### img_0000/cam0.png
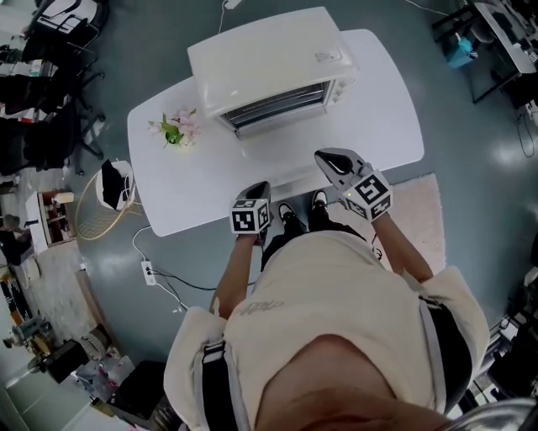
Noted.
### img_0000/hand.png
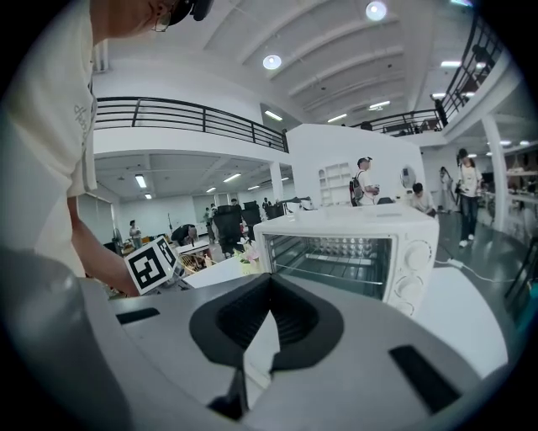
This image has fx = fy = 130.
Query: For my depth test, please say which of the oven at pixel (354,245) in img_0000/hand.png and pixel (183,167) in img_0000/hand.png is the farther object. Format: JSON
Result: {"answer": "pixel (183,167) in img_0000/hand.png"}
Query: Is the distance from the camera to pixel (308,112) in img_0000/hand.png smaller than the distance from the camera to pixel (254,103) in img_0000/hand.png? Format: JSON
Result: {"answer": false}
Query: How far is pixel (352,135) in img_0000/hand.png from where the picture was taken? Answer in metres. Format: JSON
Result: {"answer_m": 2.86}
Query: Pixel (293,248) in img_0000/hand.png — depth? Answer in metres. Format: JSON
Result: {"answer_m": 0.47}
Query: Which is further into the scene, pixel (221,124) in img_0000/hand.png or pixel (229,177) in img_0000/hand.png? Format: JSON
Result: {"answer": "pixel (229,177) in img_0000/hand.png"}
